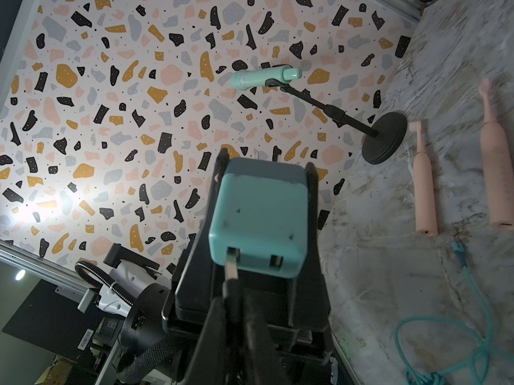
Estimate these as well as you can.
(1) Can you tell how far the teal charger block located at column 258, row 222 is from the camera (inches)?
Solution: Estimated at 4.1 inches.
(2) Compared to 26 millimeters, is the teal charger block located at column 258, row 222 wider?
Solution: Yes.
